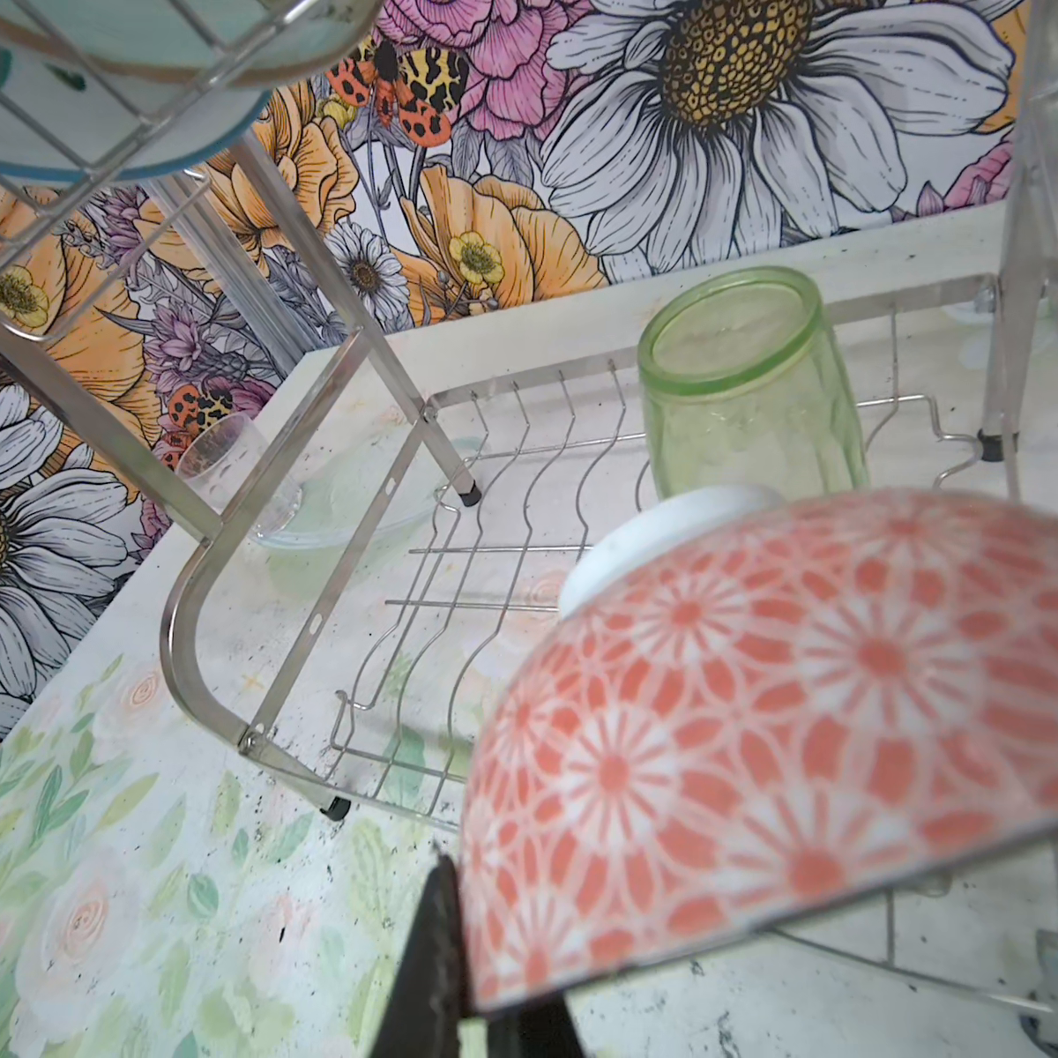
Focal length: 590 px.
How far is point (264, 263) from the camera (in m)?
0.798
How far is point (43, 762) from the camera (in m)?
0.538
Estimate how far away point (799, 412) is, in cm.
20.2
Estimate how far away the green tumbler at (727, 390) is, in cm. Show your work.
Physical size ≈ 7.0 cm
Endpoints: (642, 405), (847, 371)
Apparent size = sqrt((847 - 642)^2 + (405 - 371)^2) = 208 px
Depth = focal length * physical size / apparent size = 590 * 7.0 / 208 = 19.9 cm
